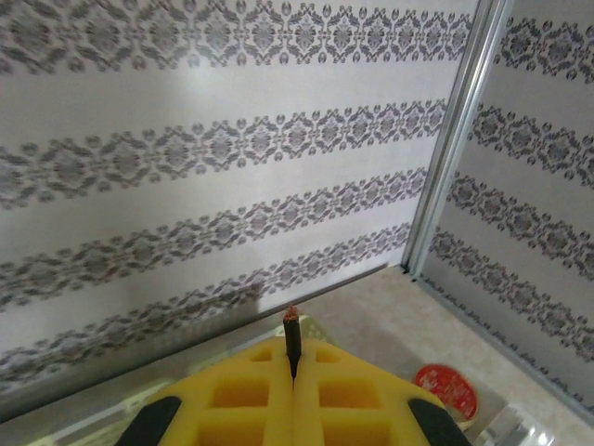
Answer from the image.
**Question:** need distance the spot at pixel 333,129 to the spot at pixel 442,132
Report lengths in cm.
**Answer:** 26.1 centimeters.

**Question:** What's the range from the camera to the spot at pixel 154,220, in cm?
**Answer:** 48.8 centimeters.

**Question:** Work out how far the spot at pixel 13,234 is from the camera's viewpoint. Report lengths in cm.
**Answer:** 40.3 centimeters.

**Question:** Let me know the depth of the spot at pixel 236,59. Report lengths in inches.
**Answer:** 17.2 inches.

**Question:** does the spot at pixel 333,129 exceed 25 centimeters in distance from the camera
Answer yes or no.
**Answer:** Yes.

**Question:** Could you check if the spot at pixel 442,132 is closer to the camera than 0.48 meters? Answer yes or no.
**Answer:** No.

